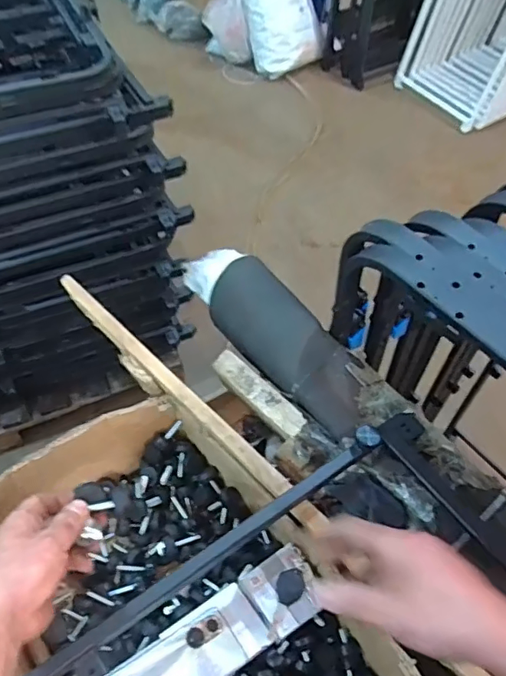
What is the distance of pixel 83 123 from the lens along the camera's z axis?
1062 millimetres

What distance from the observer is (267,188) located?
7.902ft

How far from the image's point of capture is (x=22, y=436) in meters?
1.55

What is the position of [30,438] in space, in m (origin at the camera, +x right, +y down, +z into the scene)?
(-0.664, 0.300, 1.565)

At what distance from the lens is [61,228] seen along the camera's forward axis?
1157mm

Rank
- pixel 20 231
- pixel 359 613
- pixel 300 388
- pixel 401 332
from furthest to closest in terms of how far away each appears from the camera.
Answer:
pixel 20 231 > pixel 401 332 > pixel 300 388 > pixel 359 613

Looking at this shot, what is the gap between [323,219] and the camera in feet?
7.78

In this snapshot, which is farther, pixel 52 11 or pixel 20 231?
pixel 52 11

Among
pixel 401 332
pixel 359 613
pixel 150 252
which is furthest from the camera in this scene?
pixel 150 252

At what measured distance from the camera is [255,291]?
0.82 m

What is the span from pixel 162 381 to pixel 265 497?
0.21 metres

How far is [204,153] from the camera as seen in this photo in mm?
2372

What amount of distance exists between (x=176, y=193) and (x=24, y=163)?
1.26 metres

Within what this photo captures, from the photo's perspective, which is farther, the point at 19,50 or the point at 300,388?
the point at 19,50

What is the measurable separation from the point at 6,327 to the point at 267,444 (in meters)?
0.74

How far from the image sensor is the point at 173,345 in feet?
4.94

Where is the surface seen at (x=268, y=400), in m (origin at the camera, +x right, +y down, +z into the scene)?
(0.021, 0.089, 0.764)

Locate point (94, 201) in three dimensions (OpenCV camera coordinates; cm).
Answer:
(-33.0, -27.8, 115.6)

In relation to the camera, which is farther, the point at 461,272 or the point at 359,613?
the point at 461,272

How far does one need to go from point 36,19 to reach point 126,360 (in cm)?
105.0

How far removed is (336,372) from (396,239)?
19.2 centimetres

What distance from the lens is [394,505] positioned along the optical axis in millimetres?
635

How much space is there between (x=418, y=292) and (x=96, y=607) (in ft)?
1.78
